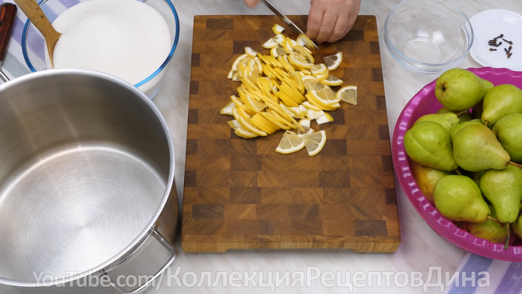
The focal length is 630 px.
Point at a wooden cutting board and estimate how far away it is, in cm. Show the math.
Position in the image: (294, 181)
Edges: (193, 26), (360, 250)
Apparent size = √((360 - 193)² + (250 - 26)²) = 279 px
True size ≈ 41.8 cm
Depth = focal length × true size / apparent size = 630 × 41.8 / 279 = 94.4 cm
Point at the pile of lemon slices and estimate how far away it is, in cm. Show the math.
Position in the image: (285, 92)
Edges: (232, 96), (356, 96)
Apparent size = 356 - 232 = 124 px
True size ≈ 19.6 cm
Depth = focal length × true size / apparent size = 630 × 19.6 / 124 = 99.6 cm
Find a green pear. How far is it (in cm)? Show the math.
Position in the image: (460, 199)
Edges: (435, 184), (487, 217)
Apparent size = √((487 - 435)² + (217 - 184)²) = 62 px
True size ≈ 7.9 cm
Depth = focal length × true size / apparent size = 630 × 7.9 / 62 = 80.3 cm
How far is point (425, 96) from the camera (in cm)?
93.1
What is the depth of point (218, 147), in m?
0.970
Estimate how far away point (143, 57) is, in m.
1.003
